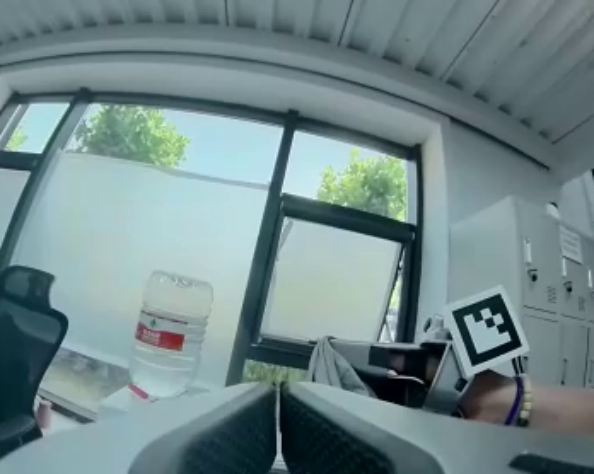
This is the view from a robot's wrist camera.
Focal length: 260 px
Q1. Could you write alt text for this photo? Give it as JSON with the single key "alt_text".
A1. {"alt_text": "Tilted wide-angle view past dark gripper jaws towards large frosted windows, with a big water bottle, a black chair, grey lockers and a wrist wearing beads beside a black-and-white square marker."}

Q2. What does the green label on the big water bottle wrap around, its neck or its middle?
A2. The label is mostly red and white rather than green, and it wraps around the bottle's middle.

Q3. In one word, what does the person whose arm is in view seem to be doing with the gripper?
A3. Holding

Q4. Is point <376, 179> more distant from the camera than 80 cm?
A4. yes

Q5. Report the depth value at the spot @ <330, 360>.
A5. 23 cm

Q6. At what distance from the camera does point <338, 133> appear?
A6. 188 cm

